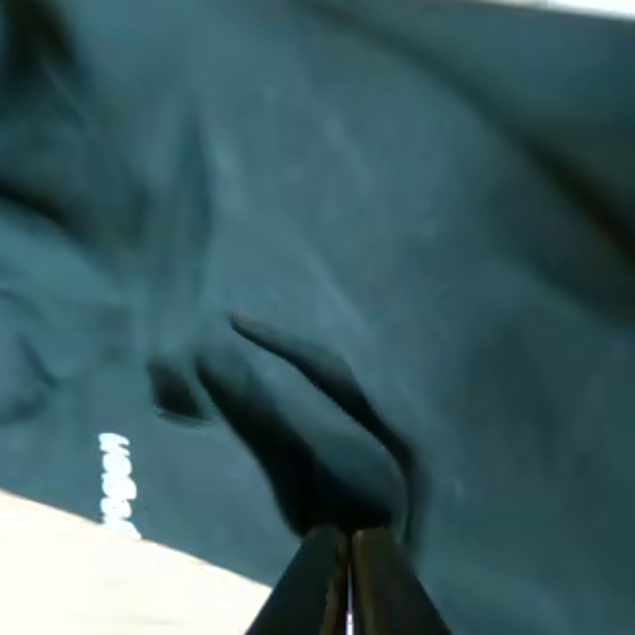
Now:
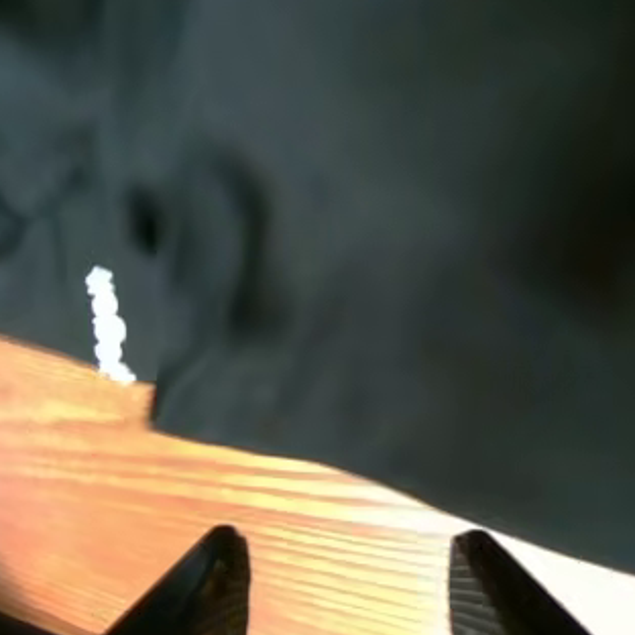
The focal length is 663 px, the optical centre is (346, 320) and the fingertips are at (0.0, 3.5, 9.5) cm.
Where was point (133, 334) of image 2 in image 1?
[141, 489]
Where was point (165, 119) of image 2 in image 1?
[187, 303]
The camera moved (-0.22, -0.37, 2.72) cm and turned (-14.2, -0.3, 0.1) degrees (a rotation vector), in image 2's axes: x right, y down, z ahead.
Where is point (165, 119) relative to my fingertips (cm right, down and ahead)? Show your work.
Match in image 1: (187, 303)
Lens distortion: small
Corrected for the turn = (187, 303) rotated by (14.2, 0.3, -0.1) degrees = (185, 134)
Parallax in x = 185 - 165 = 20 px
Pixels from centre = 185 - 346 = -161 px
Depth = (focal length × move right - pixels from centre × move ahead) / parallax = (663 × (-0.22) - (-161) × 2.72) / 20 = (-145.86 - (-437.92)) / 20 = 292.06 / 20 = 14.6 cm
Right of the camera = (x - centre x) × depth / focal length = (165 - 346) × 14.6 / 663 = -4.0 cm
Down from the camera = (y - centre y) × depth / focal length = (119 - 320) × 14.6 / 663 = -4.4 cm
From the fingertips = (right, down, depth) - fingertips = (-4.0, -4.4, 14.6) - (0.0, 3.5, 9.5) = (-4.0, -7.9, 5.1) cm
Between the fingers? no
